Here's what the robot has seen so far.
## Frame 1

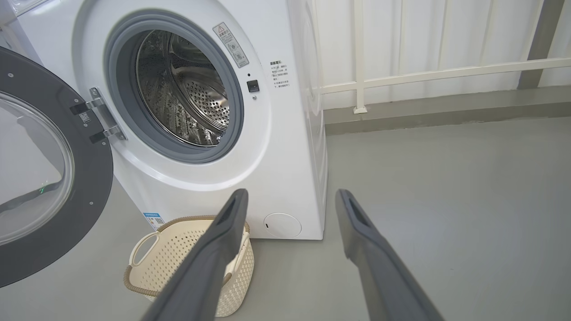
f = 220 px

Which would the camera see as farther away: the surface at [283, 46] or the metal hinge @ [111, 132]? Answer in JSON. {"value": "metal hinge @ [111, 132]"}
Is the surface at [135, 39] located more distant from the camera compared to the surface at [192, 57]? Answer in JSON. {"value": false}
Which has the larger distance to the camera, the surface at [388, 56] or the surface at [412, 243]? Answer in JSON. {"value": "surface at [388, 56]"}
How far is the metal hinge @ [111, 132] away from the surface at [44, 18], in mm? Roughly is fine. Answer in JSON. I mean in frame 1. {"value_mm": 253}
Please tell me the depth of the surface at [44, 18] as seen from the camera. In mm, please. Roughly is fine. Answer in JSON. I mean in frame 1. {"value_mm": 398}
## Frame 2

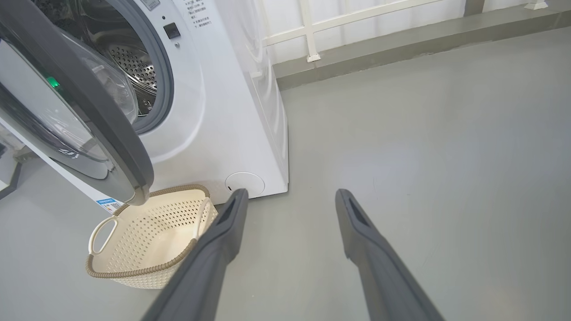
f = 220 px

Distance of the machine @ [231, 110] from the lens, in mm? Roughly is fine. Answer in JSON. {"value_mm": 446}
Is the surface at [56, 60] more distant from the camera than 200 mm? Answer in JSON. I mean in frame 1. {"value": true}
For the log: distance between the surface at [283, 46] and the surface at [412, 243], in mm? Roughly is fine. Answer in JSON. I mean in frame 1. {"value_mm": 559}
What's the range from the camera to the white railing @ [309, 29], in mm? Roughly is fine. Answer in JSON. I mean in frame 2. {"value_mm": 1073}
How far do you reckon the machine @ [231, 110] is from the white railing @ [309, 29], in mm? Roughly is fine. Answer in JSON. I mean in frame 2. {"value_mm": 856}
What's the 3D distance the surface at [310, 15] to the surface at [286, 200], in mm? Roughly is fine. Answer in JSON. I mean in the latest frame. {"value_mm": 919}
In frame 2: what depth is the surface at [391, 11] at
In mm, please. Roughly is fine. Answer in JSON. {"value_mm": 1070}
